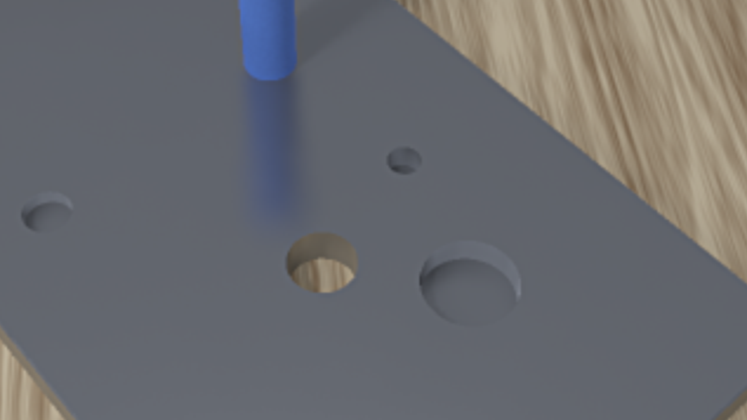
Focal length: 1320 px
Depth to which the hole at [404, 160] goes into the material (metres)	0.007
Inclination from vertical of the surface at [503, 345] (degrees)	90
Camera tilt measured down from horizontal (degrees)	54
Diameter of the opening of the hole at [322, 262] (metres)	0.015
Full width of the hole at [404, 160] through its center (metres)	0.008
